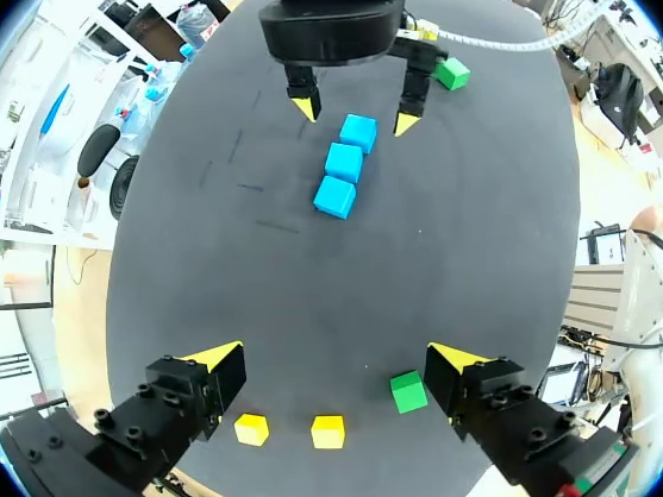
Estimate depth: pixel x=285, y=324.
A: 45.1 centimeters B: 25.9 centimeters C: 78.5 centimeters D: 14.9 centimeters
B
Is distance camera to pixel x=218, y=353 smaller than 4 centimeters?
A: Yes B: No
B
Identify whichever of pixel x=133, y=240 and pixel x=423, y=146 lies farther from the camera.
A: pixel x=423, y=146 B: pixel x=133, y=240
B
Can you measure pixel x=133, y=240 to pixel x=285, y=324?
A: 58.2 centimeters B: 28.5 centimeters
B
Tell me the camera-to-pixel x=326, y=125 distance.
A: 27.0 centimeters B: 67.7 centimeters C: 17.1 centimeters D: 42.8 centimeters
A
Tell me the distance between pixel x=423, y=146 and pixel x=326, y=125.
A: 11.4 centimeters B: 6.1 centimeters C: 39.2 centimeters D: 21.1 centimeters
A
